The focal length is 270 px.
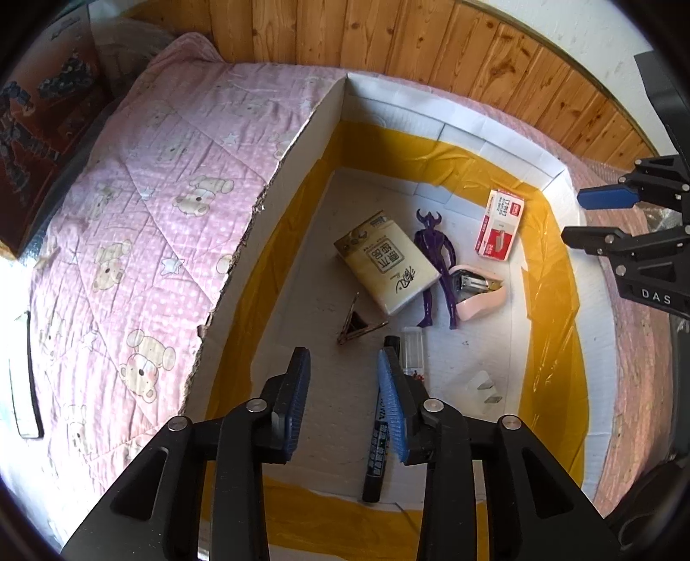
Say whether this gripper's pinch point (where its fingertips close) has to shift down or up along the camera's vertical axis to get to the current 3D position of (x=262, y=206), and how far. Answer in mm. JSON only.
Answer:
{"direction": "up", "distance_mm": 68}

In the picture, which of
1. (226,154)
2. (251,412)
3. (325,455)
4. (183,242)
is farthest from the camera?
(226,154)

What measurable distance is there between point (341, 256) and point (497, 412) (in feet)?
0.66

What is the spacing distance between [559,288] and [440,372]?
0.423 ft

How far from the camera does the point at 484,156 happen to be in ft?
0.65

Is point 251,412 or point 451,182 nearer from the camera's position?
point 251,412

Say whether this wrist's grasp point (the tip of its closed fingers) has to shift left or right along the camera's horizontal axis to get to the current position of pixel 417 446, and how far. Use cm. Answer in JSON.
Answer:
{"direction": "right", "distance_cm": 2.2}

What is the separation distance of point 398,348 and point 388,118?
0.628 feet

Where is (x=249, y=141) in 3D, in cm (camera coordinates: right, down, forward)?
(-11.5, -18.1, 28.4)

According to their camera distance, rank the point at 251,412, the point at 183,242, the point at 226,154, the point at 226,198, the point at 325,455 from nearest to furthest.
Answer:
the point at 251,412 → the point at 325,455 → the point at 183,242 → the point at 226,198 → the point at 226,154

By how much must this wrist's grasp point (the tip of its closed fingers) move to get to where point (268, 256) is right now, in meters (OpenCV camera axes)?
(-0.038, -0.050, 0.004)

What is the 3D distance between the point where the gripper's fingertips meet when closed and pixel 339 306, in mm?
88

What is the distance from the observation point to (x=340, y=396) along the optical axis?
191 mm

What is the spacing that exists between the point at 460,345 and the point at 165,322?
0.26m

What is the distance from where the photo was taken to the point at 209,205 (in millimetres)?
243

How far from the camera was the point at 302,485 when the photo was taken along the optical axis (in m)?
0.16

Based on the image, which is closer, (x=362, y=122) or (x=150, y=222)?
(x=362, y=122)

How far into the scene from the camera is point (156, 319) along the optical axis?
195mm

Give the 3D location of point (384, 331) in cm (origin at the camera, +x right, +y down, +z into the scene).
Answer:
(3.5, 3.6, 21.2)

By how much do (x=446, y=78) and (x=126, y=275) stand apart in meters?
0.61

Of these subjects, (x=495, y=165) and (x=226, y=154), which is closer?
(x=495, y=165)

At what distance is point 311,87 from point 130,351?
44.3 cm

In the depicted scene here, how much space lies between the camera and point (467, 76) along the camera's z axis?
1.183 ft

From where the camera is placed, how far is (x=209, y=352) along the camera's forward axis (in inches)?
3.68

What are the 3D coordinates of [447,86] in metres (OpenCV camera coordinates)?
(0.215, -0.405, 0.395)

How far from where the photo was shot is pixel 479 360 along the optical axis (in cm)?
21.2

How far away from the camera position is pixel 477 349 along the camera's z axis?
0.706 ft
